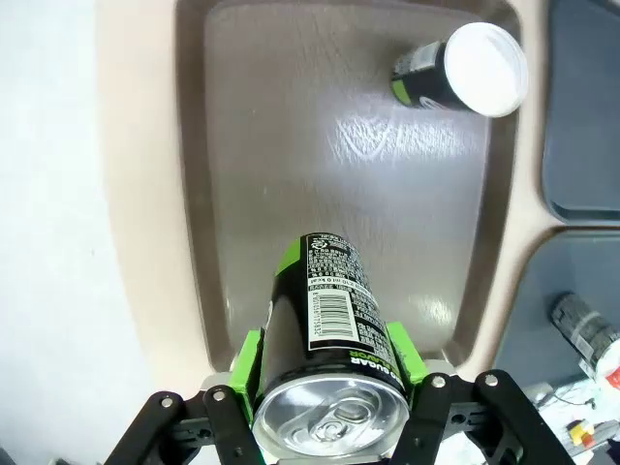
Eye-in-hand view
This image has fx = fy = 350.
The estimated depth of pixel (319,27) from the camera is 24.7 cm.
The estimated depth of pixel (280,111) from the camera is 27.3 cm.
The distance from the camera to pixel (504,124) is 27.2 cm.
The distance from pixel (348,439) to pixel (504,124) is 29.0 cm.
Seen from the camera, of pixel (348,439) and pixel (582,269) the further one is pixel (582,269).
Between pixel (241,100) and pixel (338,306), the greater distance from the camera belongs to pixel (241,100).
